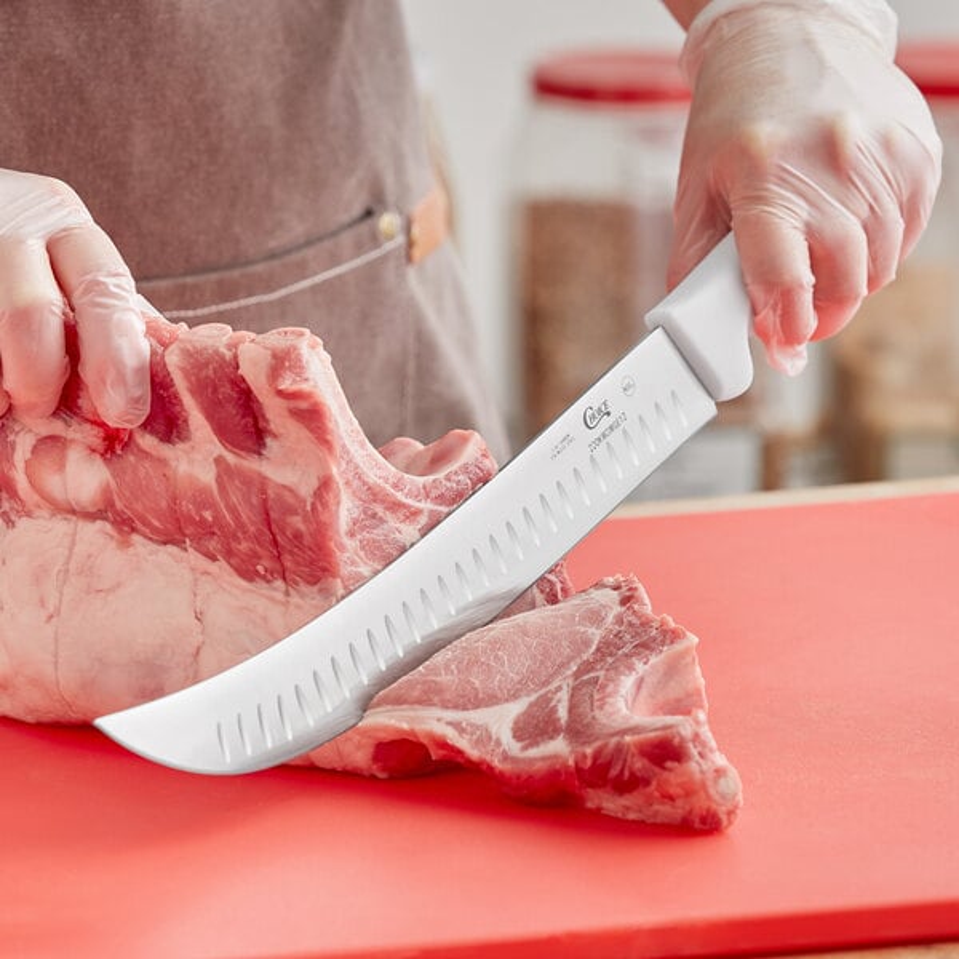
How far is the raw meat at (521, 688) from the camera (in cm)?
108.6
